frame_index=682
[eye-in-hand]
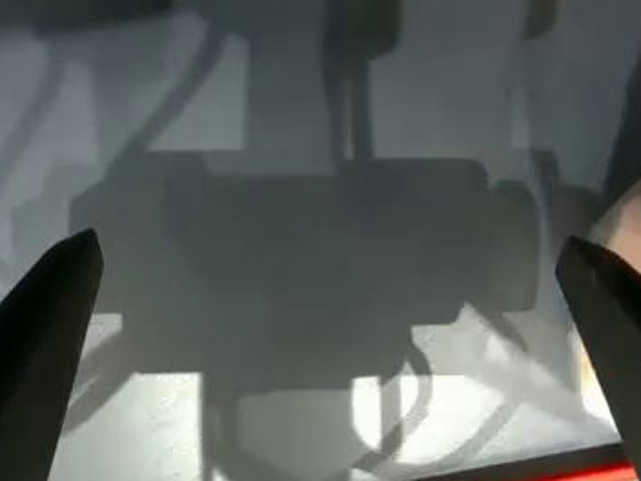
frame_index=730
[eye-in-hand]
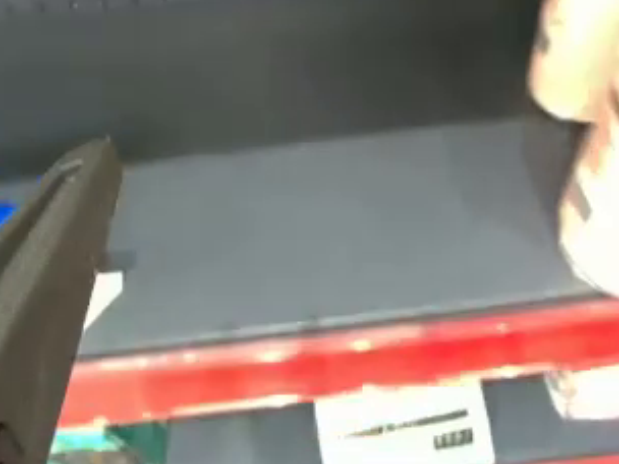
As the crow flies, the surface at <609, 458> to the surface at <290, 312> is 50.2 centimeters.
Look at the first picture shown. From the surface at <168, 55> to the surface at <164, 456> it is 10.4 centimeters.
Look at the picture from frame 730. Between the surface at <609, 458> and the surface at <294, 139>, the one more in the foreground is the surface at <294, 139>.
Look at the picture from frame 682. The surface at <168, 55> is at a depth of 14.9 centimeters.
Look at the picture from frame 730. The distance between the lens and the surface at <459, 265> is 39.4 centimeters.
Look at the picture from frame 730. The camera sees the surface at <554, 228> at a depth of 40.3 centimeters.
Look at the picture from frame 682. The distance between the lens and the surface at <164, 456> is 15.8 centimeters.
